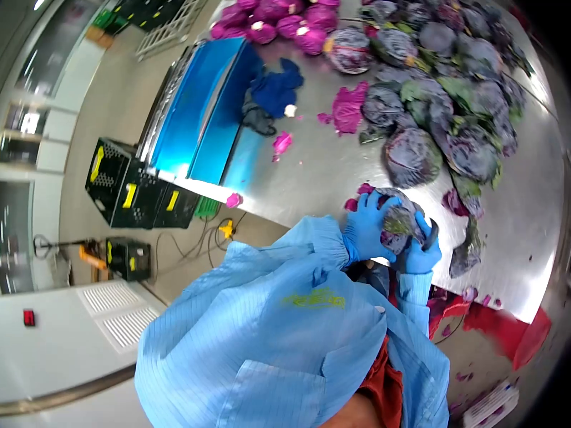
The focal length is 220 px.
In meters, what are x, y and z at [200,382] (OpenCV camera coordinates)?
(-0.056, 0.121, 0.113)

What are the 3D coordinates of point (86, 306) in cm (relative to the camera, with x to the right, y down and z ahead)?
(-153.6, 74.7, 107.1)

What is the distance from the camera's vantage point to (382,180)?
53.7cm

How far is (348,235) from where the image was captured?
16.46 inches

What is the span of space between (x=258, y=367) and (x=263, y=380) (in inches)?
0.48

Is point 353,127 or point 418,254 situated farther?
point 353,127

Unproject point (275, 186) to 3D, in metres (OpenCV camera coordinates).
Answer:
(-0.028, -0.079, 0.632)

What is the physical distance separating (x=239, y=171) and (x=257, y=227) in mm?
1067

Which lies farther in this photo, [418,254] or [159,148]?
[159,148]

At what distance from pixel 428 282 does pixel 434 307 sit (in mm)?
459

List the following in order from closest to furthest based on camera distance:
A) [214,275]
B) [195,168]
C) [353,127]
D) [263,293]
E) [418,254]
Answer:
[263,293] → [214,275] → [418,254] → [353,127] → [195,168]

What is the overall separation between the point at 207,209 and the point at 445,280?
4.658ft

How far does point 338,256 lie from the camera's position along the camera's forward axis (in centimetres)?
38.6

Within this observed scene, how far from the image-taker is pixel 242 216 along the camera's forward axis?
149.7cm

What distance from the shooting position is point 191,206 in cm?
127.2

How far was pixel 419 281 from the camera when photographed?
35.6cm

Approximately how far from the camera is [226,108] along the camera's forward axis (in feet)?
2.04

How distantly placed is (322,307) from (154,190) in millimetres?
1063

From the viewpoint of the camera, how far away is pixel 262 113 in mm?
636

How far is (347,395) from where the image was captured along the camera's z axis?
0.14 meters

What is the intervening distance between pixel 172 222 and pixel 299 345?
1.23m

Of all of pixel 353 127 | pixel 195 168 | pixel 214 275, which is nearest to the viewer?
pixel 214 275
